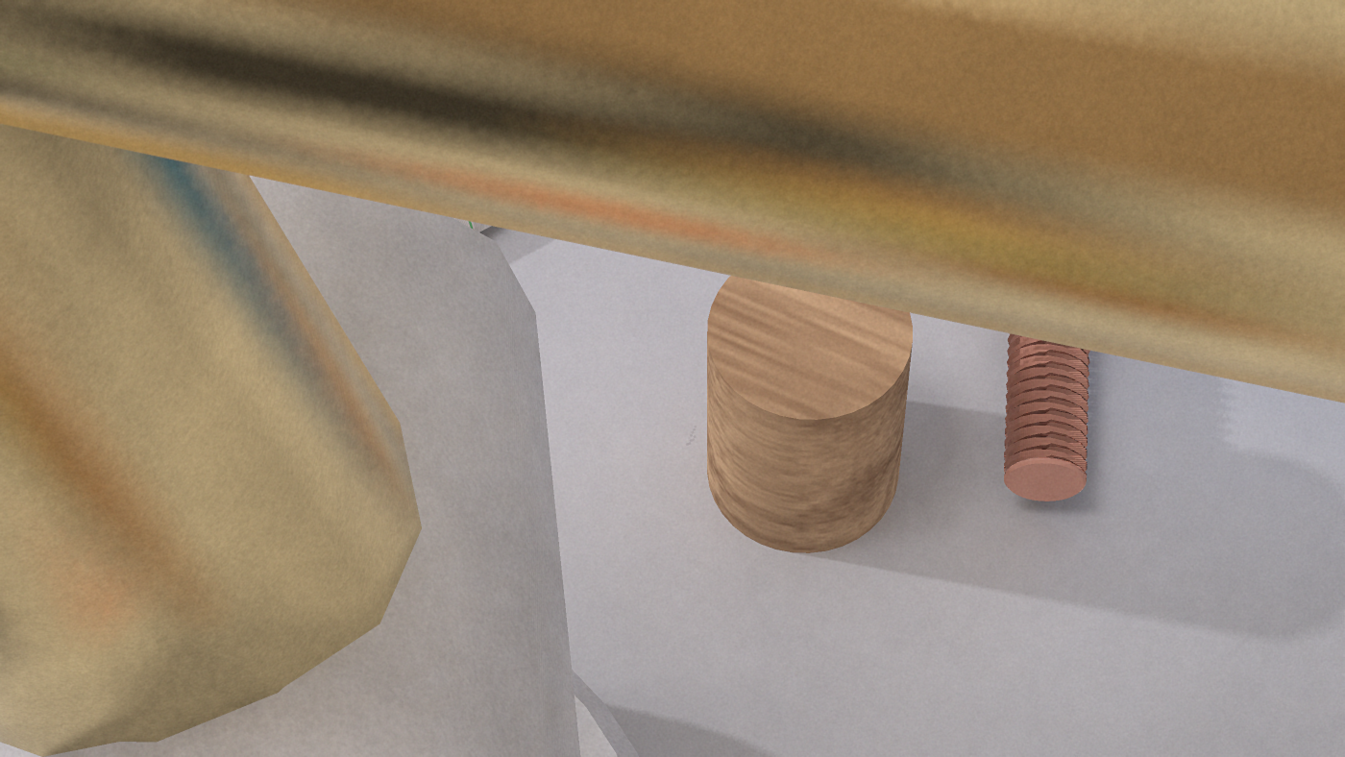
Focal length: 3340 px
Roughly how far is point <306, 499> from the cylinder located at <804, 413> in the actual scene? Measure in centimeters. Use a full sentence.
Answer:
In the real scene, point <306, 499> and the cylinder located at <804, 413> are separated by 19.3 cm, point to point.
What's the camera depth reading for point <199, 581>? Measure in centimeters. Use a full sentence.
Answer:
The camera is separated from point <199, 581> by 39.9 cm.
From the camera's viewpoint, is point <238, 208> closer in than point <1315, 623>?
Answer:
Yep
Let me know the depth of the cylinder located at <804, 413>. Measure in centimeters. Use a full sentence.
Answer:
From the lens, the cylinder located at <804, 413> is about 59.0 cm away.
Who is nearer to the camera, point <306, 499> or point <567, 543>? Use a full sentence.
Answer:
Between point <306, 499> and point <567, 543>, the lens is nearest to point <306, 499>.
